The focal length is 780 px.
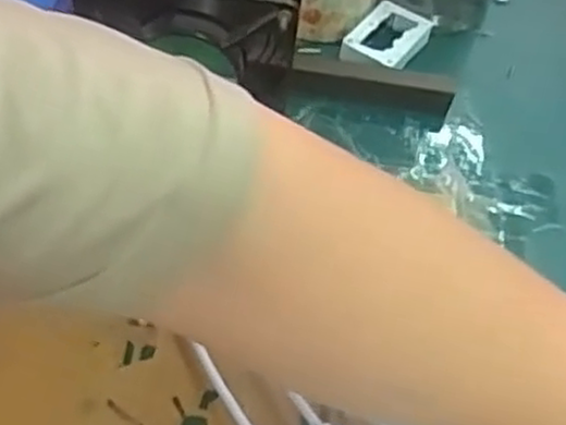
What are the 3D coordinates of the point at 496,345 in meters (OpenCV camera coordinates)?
(0.077, 0.048, 0.292)

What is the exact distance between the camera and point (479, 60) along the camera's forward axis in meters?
0.575

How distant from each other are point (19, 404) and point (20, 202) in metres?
0.181

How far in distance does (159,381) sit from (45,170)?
19.0 cm

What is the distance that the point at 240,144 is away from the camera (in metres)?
0.260

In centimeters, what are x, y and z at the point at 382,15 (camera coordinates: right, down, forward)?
(6.8, -13.6, 54.4)

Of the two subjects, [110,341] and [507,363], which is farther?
[110,341]

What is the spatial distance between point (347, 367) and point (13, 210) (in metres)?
0.136

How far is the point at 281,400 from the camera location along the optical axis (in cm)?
39.0

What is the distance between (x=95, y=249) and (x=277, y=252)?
63mm

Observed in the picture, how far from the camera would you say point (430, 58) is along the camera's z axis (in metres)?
0.569

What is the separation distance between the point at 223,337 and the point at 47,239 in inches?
3.36

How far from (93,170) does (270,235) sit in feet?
0.216

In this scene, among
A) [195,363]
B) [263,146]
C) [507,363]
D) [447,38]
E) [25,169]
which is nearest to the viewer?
[25,169]

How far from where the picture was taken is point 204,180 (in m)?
0.253

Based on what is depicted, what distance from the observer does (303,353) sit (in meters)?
0.292

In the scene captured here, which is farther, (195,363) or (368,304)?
(195,363)

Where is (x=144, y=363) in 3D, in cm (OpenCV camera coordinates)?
(-7.1, 7.7, 39.6)

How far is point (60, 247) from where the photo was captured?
0.241 metres

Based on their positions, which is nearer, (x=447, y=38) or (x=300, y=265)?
(x=300, y=265)

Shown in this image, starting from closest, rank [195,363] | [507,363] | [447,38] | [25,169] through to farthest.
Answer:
1. [25,169]
2. [507,363]
3. [195,363]
4. [447,38]

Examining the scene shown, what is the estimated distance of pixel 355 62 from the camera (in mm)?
517

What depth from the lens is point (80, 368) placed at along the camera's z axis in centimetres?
39.0
